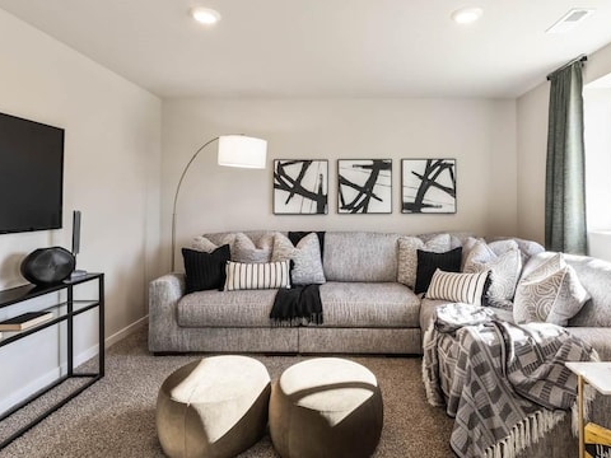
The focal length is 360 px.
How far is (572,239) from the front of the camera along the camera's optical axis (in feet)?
8.98

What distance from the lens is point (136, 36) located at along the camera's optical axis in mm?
2623

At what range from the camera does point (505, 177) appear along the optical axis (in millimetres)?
3787

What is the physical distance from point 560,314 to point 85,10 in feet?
10.8

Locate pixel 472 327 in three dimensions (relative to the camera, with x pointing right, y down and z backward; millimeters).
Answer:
(864, 507, -1780)

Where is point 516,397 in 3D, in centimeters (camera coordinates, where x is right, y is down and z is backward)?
(95, 76, -154)

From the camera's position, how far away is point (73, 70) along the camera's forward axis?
289 centimetres

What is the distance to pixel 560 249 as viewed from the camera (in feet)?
9.42

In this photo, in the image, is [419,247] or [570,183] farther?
[419,247]

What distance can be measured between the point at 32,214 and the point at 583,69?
13.5 ft

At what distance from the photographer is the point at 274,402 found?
1.79 m

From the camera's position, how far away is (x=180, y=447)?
1.73 metres

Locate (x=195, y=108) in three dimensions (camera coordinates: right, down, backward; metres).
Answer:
(-1.18, -1.31, -4.09)

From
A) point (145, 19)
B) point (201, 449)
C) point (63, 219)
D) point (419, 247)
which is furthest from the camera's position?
point (419, 247)

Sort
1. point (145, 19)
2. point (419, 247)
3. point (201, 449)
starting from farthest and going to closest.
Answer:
point (419, 247)
point (145, 19)
point (201, 449)

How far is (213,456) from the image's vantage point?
5.67ft

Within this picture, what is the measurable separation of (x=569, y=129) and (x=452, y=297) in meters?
1.68

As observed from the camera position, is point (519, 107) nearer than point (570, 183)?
No

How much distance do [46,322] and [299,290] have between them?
1664 mm

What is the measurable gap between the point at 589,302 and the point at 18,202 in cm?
342

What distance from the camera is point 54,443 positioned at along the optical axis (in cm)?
203

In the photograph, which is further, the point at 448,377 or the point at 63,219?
the point at 63,219

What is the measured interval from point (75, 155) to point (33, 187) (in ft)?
1.76
